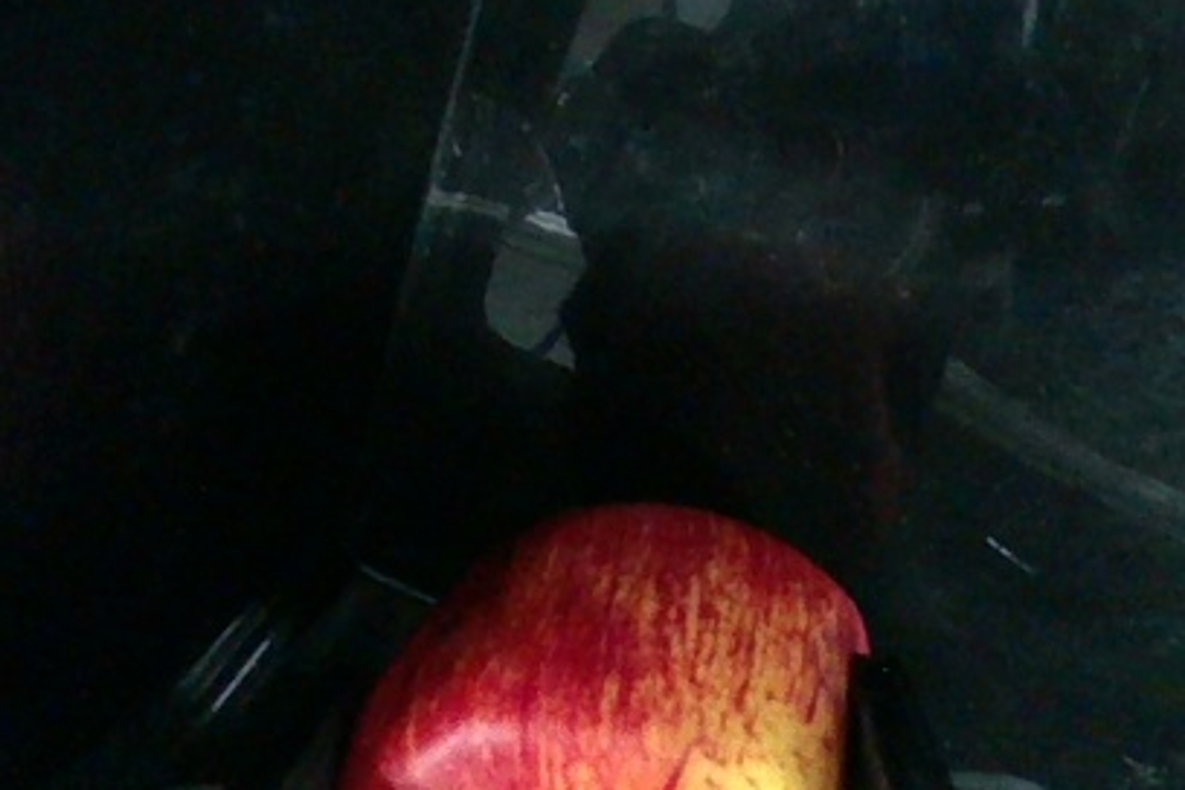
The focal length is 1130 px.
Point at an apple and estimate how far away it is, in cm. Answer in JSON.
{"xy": [605, 739], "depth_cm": 11.8}
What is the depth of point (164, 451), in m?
0.13
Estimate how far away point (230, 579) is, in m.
0.16
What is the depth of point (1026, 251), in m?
0.16
